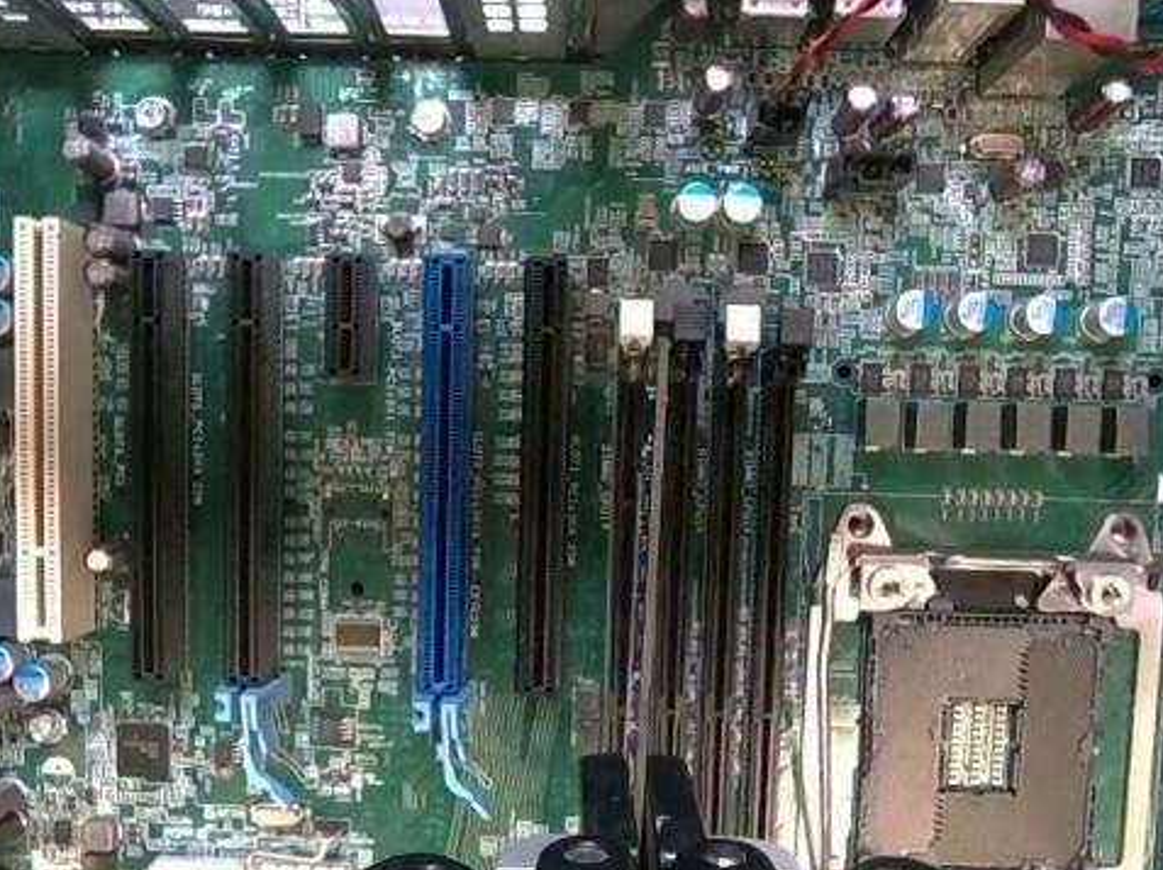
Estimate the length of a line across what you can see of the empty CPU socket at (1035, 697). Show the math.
Physical size ≈ 6.5 cm
Edge pixels: (855, 692), (1158, 701)
Size in pixels = √((1158 − 855)² + (701 − 692)²) = 303 px
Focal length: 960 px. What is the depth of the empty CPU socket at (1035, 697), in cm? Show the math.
Depth = focal length × physical size ÷ size in pixels = 960 × 6.5 ÷ 303 = 20.6 cm
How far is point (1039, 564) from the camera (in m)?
0.201
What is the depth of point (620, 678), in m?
0.204
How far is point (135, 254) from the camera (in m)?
0.194
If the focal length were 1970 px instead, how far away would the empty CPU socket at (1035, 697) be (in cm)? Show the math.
Depth = focal length × physical size ÷ size in pixels = 1970 × 6.5 ÷ 303 = 42.3 cm
